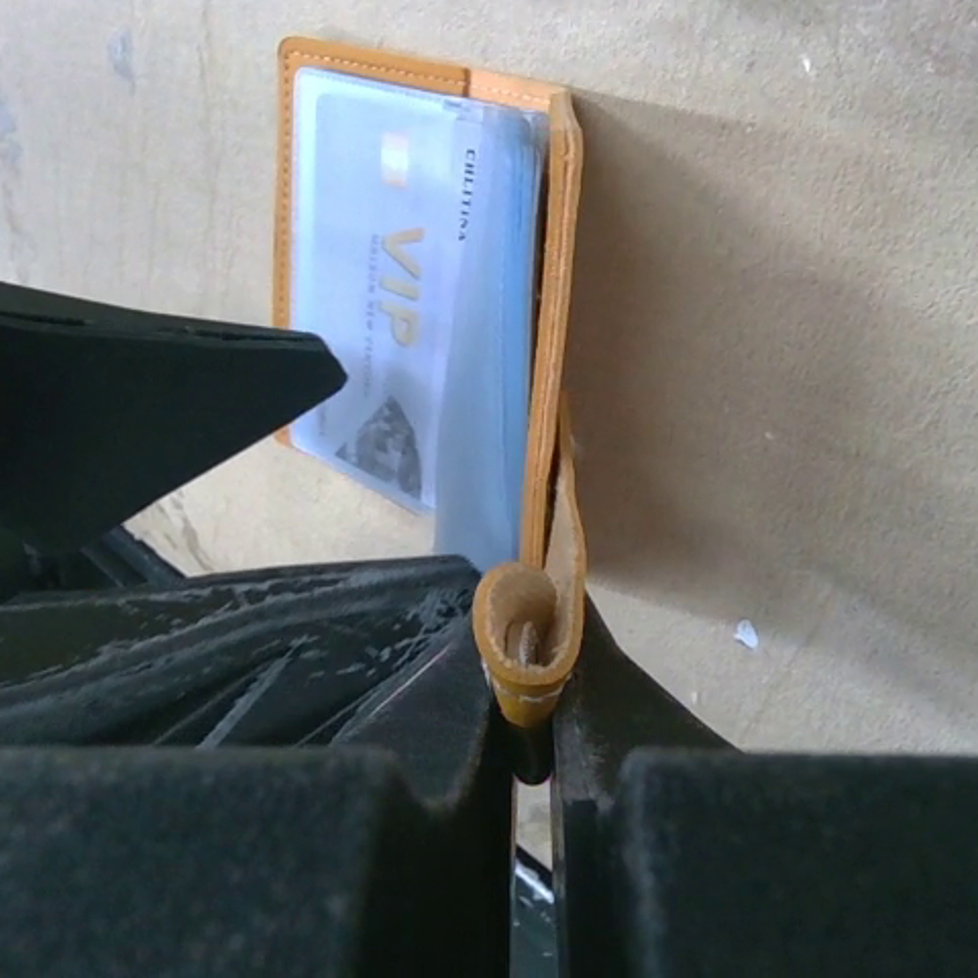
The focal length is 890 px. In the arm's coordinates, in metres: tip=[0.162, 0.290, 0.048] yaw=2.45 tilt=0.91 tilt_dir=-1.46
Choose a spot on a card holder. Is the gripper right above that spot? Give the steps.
Card holder: pixel (530, 600)
Where the gripper would land: (671, 534)
Gap right in the picture ≈ 0.016 m (measured parallel to the ground, though from here the point appears left of the landing spot)
Gap up in the picture ≈ 0.009 m (measured parallel to the ground, though from here the point appears below the landing spot)
Picture right, in the arm's axes = (cos(yaw), sin(yaw)) = (cos(2.45), sin(2.45)) = (-0.770, 0.638)
Picture up, in the arm's axes = (-sin(yaw), cos(yaw)) = (-0.638, -0.770)
Move = gap right * picture right + gap up * picture up = 0.016 * (-0.770, 0.638) + 0.009 * (-0.638, -0.770) = (-0.018, 0.003) m
New position = tip + move = (0.162, 0.290) + (-0.018, 0.003) = (0.144, 0.293) m
Distance to move = sqrt((-0.018)^2 + 0.003^2) = 0.018 m
Lined up (within 0.02 m)? 0.018 < 0.02, so yes
